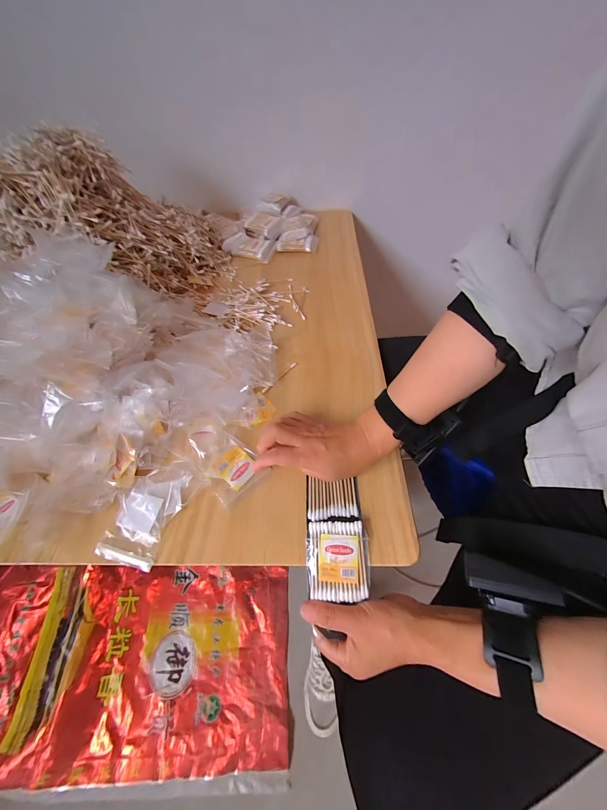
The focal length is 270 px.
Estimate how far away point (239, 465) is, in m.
0.33
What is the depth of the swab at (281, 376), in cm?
40.7
